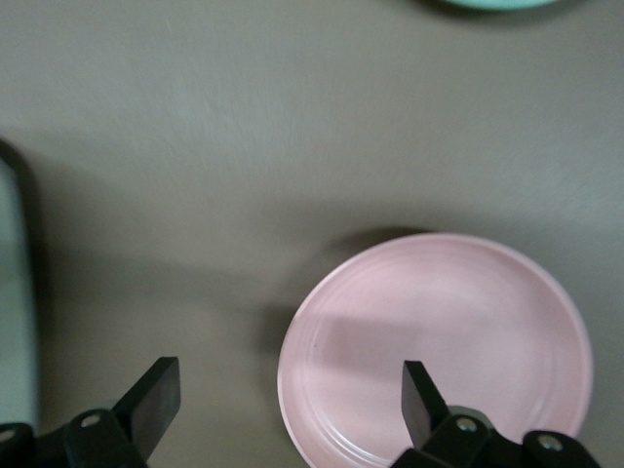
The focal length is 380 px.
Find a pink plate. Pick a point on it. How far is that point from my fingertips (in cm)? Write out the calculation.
Where the fingertips would meet: pixel (291, 381), depth ~ 16.4 cm
Pink plate: pixel (455, 302), depth ~ 25.5 cm
Ahead = object depth - fingertip depth = 25.5 - 16.4 = 9.1 cm
Right of the fingertips ~ 10.6 cm
Down from the fingertips ~ -1.8 cm
Distance = sqrt(ahead**2 + right**2 + down**2) = sqrt(9.1**2 + 10.6**2 + (-1.8)**2) = 14.1 cm
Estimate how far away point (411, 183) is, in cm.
24.4
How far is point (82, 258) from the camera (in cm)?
25.8
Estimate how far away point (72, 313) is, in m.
0.265
